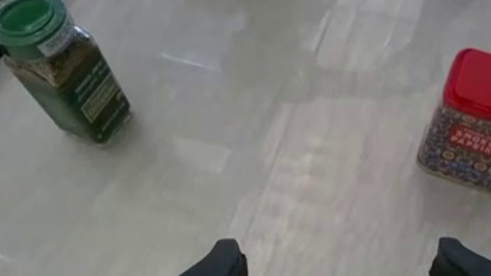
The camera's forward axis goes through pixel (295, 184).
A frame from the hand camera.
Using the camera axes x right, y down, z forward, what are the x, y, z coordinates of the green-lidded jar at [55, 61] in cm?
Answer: (-15.2, -7.8, 28.6)
